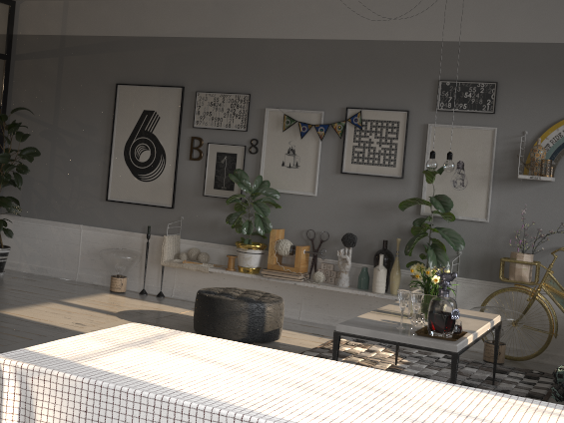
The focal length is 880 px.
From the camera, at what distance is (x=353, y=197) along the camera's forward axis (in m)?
8.13

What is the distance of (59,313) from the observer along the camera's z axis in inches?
292

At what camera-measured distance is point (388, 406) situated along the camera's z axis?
2.51m

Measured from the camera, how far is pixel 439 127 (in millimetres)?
7796

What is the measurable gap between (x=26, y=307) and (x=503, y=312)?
3.94 m

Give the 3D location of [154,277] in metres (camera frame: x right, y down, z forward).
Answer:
(-1.30, 0.67, 8.95)

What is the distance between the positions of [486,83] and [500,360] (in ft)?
7.55

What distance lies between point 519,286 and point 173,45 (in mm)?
4051

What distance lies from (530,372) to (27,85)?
19.6ft

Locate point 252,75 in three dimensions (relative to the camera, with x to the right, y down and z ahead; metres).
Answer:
(-0.29, -1.32, 8.50)

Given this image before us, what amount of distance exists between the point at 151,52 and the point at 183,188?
4.76 ft

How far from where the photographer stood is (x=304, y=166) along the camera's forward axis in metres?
8.28

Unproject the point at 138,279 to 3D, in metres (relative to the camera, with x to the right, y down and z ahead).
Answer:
(-1.48, 0.70, 9.03)

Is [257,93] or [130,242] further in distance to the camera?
[130,242]

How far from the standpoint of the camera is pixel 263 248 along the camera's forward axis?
8241 mm

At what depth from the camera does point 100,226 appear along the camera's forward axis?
362 inches

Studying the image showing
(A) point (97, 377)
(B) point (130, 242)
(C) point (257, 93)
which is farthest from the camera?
(B) point (130, 242)

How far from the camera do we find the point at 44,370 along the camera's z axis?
8.18 feet

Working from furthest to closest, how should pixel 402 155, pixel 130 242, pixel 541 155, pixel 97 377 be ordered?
pixel 130 242 → pixel 402 155 → pixel 541 155 → pixel 97 377

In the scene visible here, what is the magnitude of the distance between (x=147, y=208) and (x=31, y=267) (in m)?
1.62

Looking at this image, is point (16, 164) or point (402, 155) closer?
point (402, 155)

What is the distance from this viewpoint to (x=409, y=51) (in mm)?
7910

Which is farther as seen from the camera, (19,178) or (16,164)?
(16,164)
